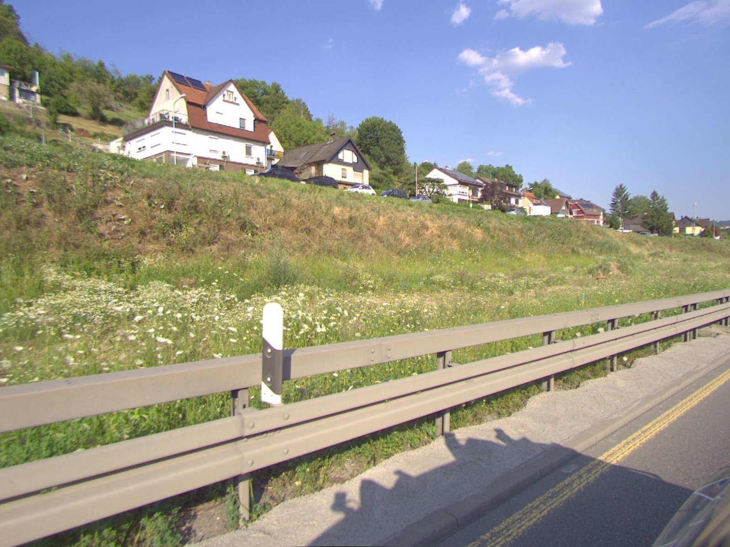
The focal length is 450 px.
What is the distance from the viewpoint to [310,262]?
16.8 metres

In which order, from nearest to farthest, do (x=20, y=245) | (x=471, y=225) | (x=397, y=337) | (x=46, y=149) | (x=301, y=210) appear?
1. (x=397, y=337)
2. (x=20, y=245)
3. (x=46, y=149)
4. (x=301, y=210)
5. (x=471, y=225)

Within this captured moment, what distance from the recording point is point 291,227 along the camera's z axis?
2095 centimetres

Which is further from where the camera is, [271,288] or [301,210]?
[301,210]

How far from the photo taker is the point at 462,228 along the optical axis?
125ft

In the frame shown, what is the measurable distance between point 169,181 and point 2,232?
8454mm

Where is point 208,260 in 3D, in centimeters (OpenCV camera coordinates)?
(-515, -41, 1469)

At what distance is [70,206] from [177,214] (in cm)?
346

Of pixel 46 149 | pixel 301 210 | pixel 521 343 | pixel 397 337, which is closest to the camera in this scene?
pixel 397 337

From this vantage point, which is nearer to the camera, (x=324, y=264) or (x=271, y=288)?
(x=271, y=288)

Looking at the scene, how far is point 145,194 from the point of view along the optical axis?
15785 mm

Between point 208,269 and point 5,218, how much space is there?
217 inches

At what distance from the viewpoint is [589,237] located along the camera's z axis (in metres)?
53.7

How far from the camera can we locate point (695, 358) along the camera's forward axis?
7.32m

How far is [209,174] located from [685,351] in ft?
67.3

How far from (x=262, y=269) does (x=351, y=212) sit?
40.7 ft

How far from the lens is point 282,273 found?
543 inches

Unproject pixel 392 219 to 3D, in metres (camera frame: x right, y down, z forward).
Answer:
(1.83, -3.55, 30.78)

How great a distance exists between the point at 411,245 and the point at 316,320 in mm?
22495

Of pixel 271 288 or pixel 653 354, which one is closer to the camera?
pixel 653 354

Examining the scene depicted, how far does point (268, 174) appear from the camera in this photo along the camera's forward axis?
1164 inches

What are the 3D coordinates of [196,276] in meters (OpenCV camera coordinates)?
(-4.65, 0.08, 12.31)

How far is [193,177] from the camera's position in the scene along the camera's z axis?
18.4m
